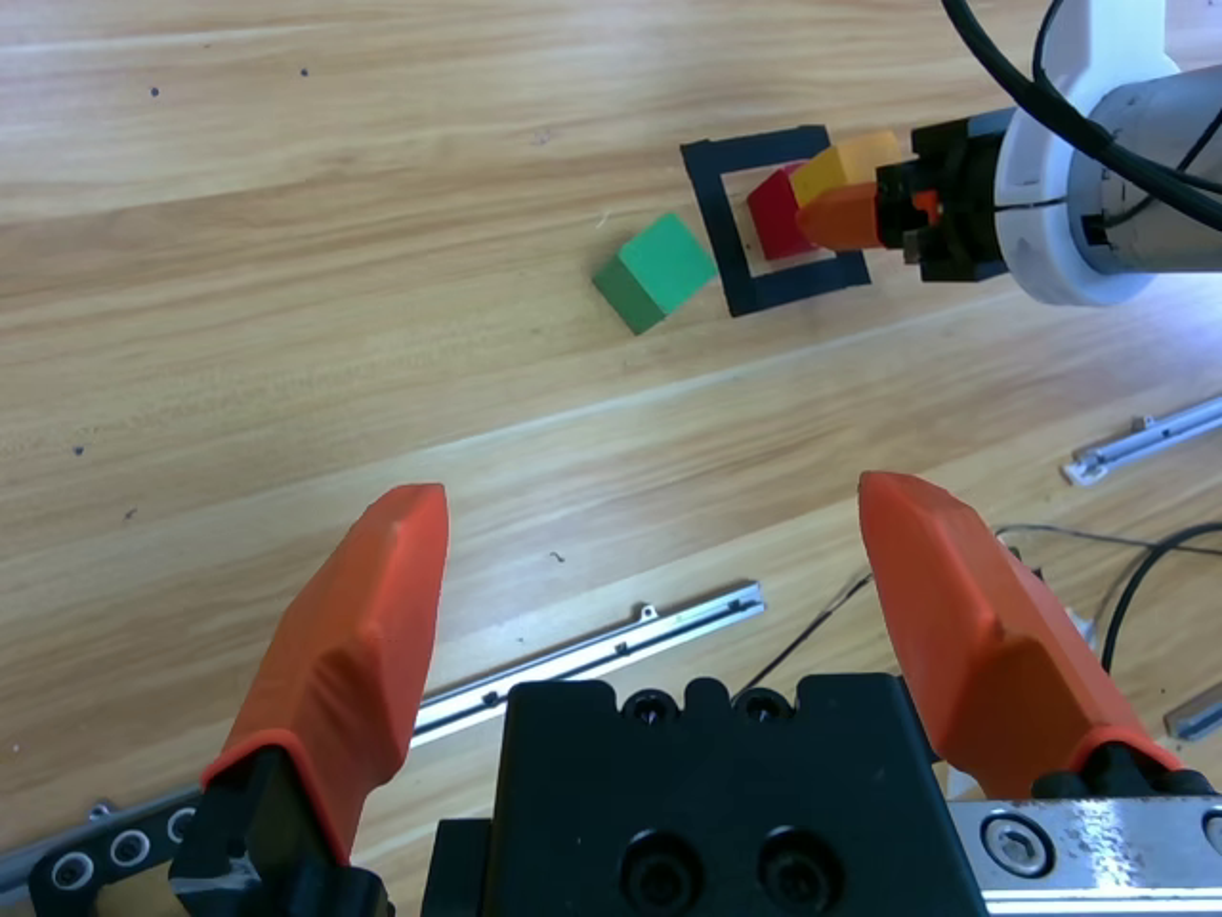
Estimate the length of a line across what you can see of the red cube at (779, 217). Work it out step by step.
Real size ≈ 4.6 cm
Edges: (772, 174), (786, 257)
Size in pixels = √((786 − 772)² + (257 − 174)²) = 84 px
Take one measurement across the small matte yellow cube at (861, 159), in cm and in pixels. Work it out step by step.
Real size ≈ 5.3 cm
Edges: (793, 184), (899, 146)
Size in pixels = √((899 − 793)² + (184 − 146)²) = 113 px
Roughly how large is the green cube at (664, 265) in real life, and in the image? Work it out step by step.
Real size ≈ 5.4 cm
Edges: (613, 307), (696, 240)
Size in pixels = √((696 − 613)² + (307 − 240)²) = 107 px
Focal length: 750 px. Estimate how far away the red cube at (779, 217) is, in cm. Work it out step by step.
Distance from the camera = focal length × real size / size in pixels = 750 × 4.6 / 84 = 41.1 cm
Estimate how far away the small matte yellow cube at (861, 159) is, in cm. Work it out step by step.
Distance from the camera = focal length × real size / size in pixels = 750 × 5.3 / 113 = 35.2 cm
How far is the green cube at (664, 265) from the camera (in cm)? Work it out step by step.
Distance from the camera = focal length × real size / size in pixels = 750 × 5.4 / 107 = 37.9 cm
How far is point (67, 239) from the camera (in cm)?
32.5
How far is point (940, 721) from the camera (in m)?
0.104
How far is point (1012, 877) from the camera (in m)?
0.064
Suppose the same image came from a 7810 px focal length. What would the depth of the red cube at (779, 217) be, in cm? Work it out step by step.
Distance from the camera = focal length × real size / size in pixels = 7810 × 4.6 / 84 = 427.7 cm
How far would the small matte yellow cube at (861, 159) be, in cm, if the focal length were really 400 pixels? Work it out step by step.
Distance from the camera = focal length × real size / size in pixels = 400 × 5.3 / 113 = 18.8 cm
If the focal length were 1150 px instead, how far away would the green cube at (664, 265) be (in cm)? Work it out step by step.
Distance from the camera = focal length × real size / size in pixels = 1150 × 5.4 / 107 = 58.0 cm
